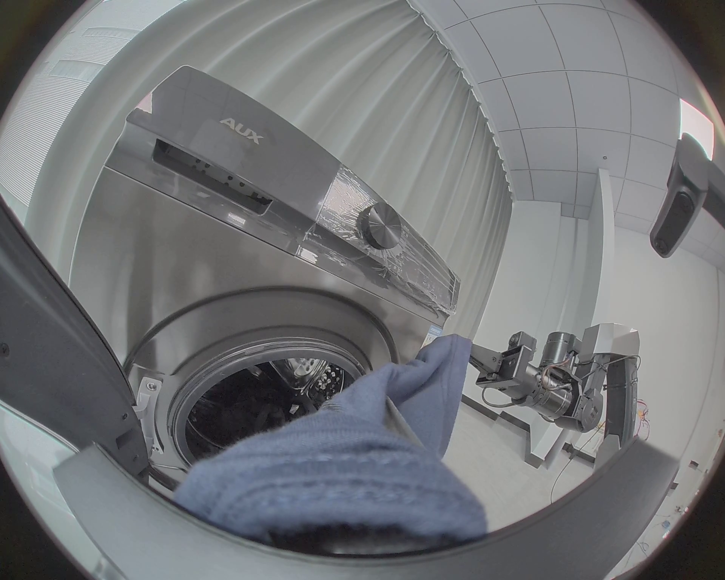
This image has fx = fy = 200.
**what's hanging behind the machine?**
a pale pleated curtain

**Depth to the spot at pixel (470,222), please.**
Roughly 1532 millimetres from the viewpoint.

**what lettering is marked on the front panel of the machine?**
aux

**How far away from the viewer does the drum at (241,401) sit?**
The depth is 380 millimetres.

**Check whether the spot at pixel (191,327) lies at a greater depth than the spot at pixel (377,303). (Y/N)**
N

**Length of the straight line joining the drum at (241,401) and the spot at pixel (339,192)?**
I'd say 489 millimetres.

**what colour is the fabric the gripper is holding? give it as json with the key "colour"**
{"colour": "blue"}

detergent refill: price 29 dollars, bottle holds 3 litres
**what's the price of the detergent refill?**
29 dollars

